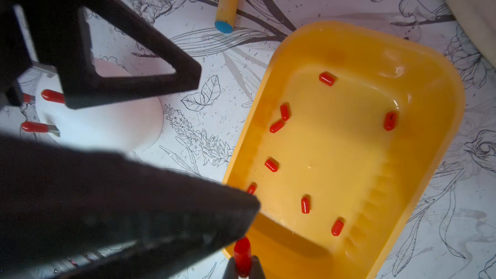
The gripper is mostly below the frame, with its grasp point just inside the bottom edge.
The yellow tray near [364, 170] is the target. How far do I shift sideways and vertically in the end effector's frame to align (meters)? Right 0.144 meters, then down 0.020 meters
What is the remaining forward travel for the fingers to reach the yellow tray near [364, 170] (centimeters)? 13.4 centimeters
